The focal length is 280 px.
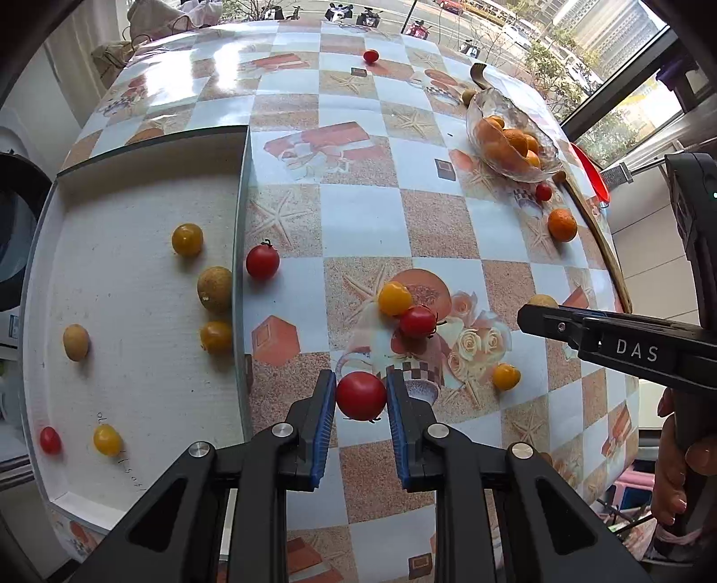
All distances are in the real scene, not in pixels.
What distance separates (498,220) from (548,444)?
225 millimetres

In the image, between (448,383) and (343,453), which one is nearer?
(343,453)

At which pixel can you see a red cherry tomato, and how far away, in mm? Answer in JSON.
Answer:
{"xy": [361, 396], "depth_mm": 110}

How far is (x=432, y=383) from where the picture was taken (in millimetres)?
186

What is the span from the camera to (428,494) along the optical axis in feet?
0.544

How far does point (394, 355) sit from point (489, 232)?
147 millimetres

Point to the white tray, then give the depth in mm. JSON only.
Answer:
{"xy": [135, 367], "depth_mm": 136}

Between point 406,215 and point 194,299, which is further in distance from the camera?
point 406,215

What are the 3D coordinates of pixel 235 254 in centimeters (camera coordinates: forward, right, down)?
(13.9, -6.9, -2.8)

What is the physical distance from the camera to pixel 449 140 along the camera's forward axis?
249 millimetres

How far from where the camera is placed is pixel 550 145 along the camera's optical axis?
0.241 meters

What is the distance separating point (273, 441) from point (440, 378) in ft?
0.474

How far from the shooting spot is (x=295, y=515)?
0.144 m

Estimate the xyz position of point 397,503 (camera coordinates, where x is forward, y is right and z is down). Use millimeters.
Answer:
(160, 26, 141)

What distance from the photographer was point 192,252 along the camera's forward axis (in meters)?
0.154

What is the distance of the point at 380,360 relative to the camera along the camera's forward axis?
18.1cm

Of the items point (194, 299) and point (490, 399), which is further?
point (490, 399)

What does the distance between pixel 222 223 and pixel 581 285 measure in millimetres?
373

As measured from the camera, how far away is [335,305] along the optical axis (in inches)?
7.18
